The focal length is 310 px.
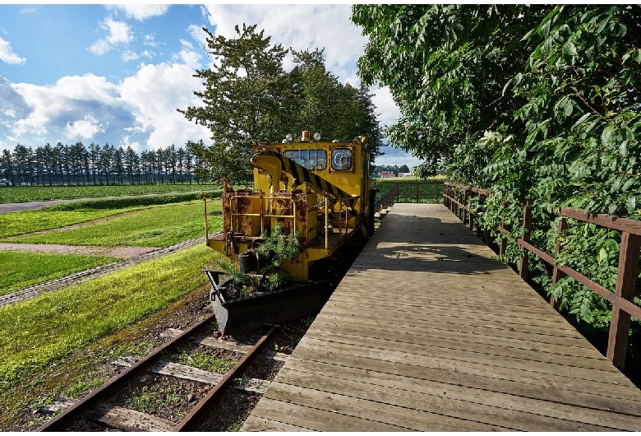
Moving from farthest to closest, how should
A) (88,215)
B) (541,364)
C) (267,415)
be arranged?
(88,215)
(541,364)
(267,415)

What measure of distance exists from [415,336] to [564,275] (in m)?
2.39

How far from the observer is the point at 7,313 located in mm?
6465

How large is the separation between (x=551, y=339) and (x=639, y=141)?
6.44 ft

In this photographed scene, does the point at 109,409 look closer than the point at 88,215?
Yes

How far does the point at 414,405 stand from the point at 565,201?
2.91 m

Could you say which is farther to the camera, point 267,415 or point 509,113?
point 509,113

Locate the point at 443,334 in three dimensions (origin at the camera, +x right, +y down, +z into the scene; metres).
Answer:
(1.29, 1.22, 3.29)

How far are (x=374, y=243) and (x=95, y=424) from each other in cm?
610

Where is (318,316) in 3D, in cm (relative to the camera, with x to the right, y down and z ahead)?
(-2, 119, 379)

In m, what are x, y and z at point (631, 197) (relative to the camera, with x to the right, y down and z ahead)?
(2.52, -0.16, 2.54)

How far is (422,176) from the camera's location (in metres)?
16.6

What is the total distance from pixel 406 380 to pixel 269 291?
3.23m

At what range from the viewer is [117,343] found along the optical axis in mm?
5203

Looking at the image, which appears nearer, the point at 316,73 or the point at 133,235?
the point at 133,235

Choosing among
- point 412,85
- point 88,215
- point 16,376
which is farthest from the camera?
point 88,215

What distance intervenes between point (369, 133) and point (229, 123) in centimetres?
2326

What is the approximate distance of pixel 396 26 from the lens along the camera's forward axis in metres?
5.03

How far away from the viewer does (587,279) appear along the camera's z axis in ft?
10.5

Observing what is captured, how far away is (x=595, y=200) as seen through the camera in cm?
305

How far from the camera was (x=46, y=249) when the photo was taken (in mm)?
13188

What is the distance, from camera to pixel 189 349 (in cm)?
495

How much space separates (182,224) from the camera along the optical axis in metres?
18.6
